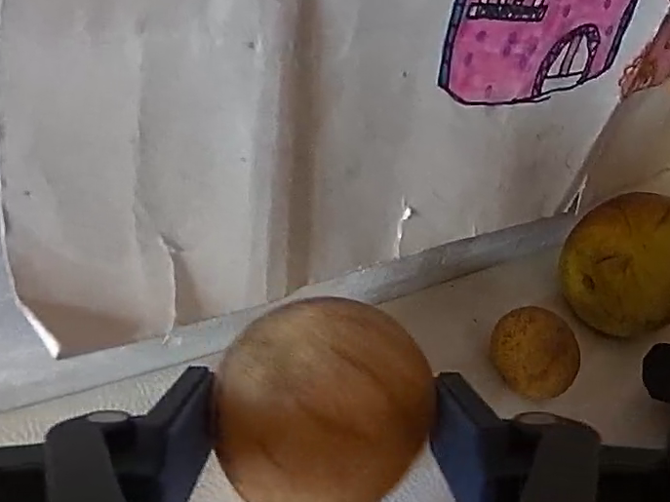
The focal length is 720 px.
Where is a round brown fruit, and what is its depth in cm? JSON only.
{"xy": [323, 415], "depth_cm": 12.9}
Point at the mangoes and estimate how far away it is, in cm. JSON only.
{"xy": [638, 264], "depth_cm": 22.7}
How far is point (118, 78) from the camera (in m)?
0.106
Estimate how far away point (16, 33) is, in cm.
9.5
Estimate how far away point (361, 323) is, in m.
0.143
